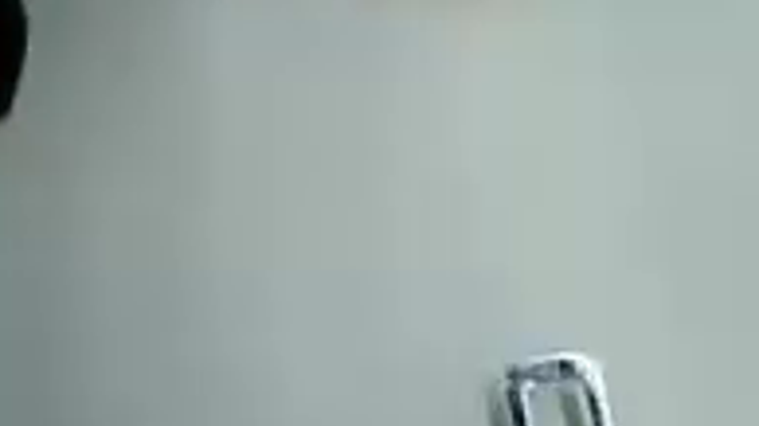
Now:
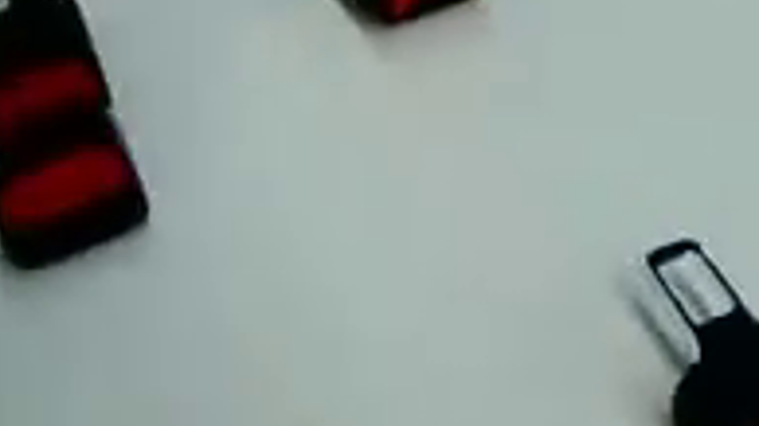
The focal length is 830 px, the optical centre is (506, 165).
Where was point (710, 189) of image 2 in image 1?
[660, 270]
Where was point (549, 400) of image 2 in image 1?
out of view
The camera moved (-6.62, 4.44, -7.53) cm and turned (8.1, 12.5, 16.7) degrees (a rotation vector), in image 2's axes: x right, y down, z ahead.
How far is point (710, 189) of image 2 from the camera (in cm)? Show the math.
In image 1: (660, 270)
Lens distortion: small
With the camera's turn undone = (660, 270) rotated by (-8.1, -12.5, -16.7) degrees = (522, 364)
Shift in x = 522 - 710 = -188 px
Pixels from centre = 522 - 506 = 16 px
Depth = (focal length * move right - pixels from centre * move ahead) / shift = (830 * (-6.62) - 16 * (-7.53)) / (-188) = (-5494.6 - (-120.48)) / (-188) = -5374.12 / (-188) = 28.6 cm
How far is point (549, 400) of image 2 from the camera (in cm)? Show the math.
In image 1: out of view, so can't triangulate
Depth ~ 22.4 cm
